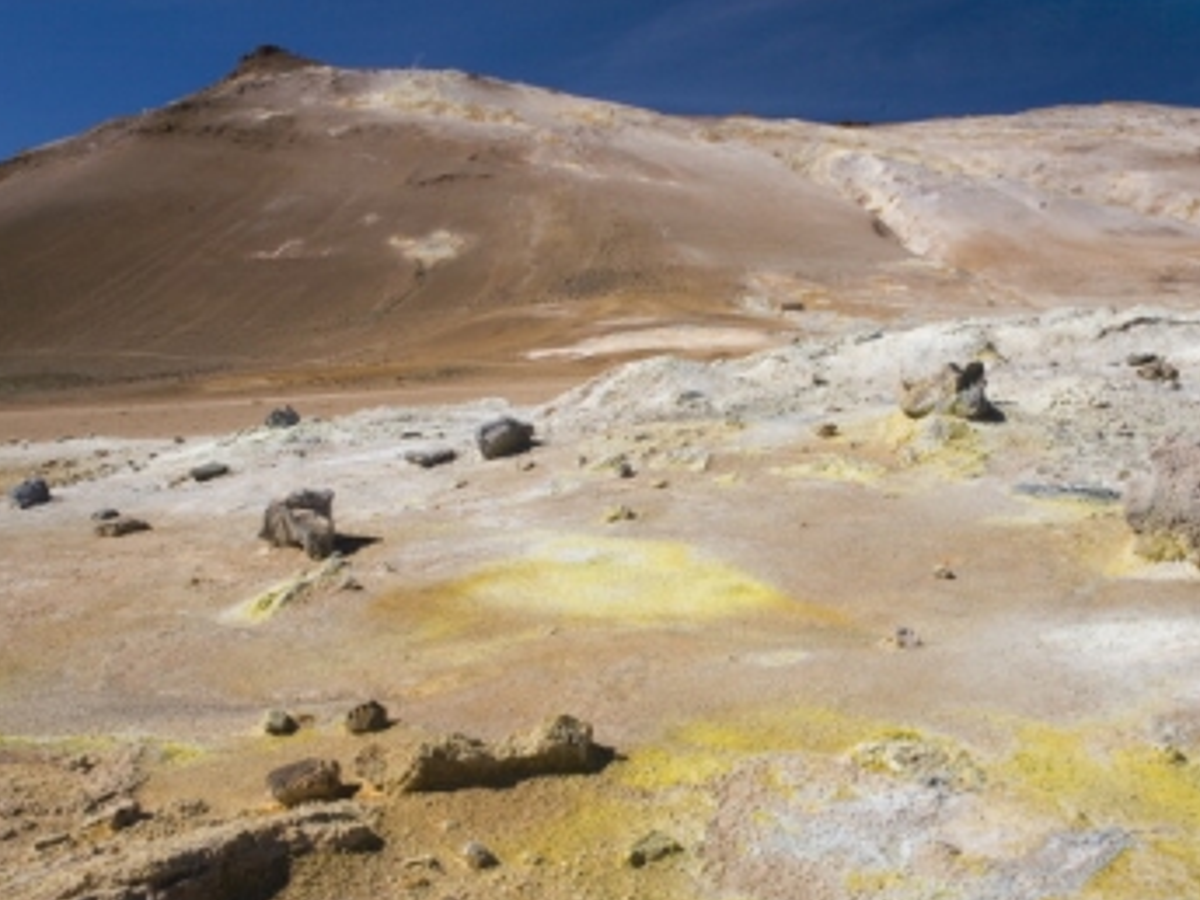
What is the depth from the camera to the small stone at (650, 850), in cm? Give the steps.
Edge pixels: (625, 863), (678, 841)
Actual span across the view ≈ 19.9 cm
Span in the image = sqrt((678 - 625)^2 + (863 - 841)^2) = 57 px
Focal length ≈ 1170 px
Depth = focal length * actual span / span in the image = 1170 * 19.9 / 57 = 408.5 cm
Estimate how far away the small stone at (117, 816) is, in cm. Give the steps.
Edge pixels: (85, 826), (141, 807)
Actual span across the view ≈ 22.3 cm
Span in the image = sqrt((141 - 85)^2 + (826 - 807)^2) = 59 px
Depth = focal length * actual span / span in the image = 1170 * 22.3 / 59 = 442.2 cm
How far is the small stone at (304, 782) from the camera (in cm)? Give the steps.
Edge pixels: (266, 786), (341, 773)
Actual span across the view ≈ 28.8 cm
Span in the image = sqrt((341 - 266)^2 + (786 - 773)^2) = 76 px
Depth = focal length * actual span / span in the image = 1170 * 28.8 / 76 = 443.4 cm
